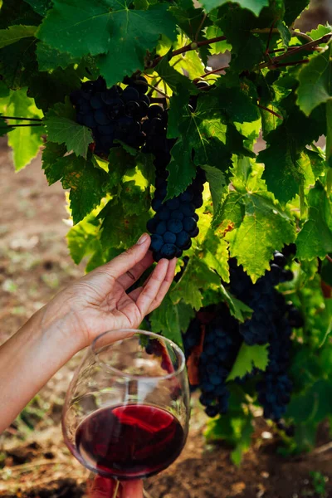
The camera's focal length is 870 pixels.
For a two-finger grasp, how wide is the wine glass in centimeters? 10.2 cm
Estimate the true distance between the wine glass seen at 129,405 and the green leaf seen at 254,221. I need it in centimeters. Estimated: 21.6 cm.
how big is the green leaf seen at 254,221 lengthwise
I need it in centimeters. 10.9 cm end to end.
